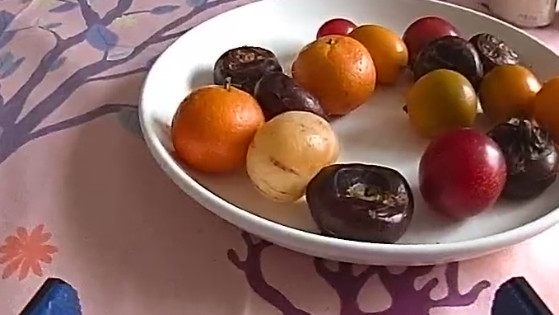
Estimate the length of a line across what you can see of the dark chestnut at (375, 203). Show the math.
Physical size ≈ 4.4 cm
Opposite edges: (306, 197), (413, 207)
Size in pixels = √((413 − 306)² + (207 − 197)²) = 107 px
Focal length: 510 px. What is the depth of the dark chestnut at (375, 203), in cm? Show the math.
Depth = focal length × physical size / size in pixels = 510 × 4.4 / 107 = 21.0 cm
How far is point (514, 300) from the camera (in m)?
0.093
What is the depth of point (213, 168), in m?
0.230
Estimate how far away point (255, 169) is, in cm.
21.1
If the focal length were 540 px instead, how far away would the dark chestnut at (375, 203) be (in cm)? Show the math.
Depth = focal length × physical size / size in pixels = 540 × 4.4 / 107 = 22.2 cm
